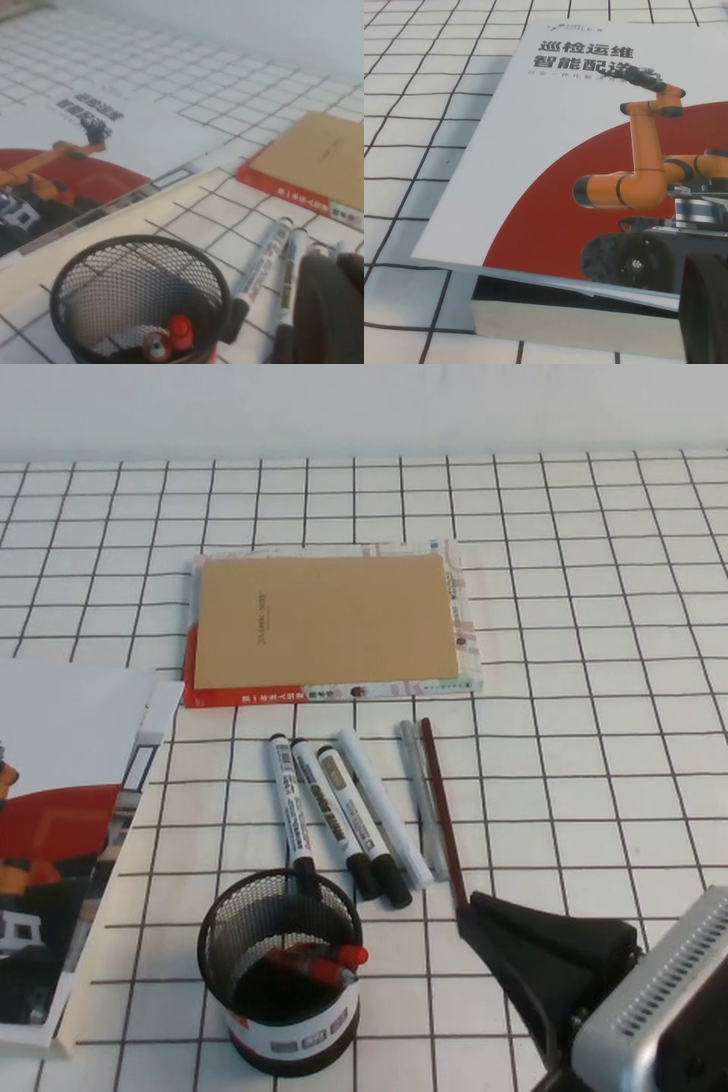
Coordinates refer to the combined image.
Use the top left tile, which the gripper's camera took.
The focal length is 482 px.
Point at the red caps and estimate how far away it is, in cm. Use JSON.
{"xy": [179, 331], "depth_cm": 25.6}
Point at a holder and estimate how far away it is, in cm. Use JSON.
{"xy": [83, 301], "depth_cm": 27.1}
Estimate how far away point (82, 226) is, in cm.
39.1
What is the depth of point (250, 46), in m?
0.826
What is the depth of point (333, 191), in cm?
45.8
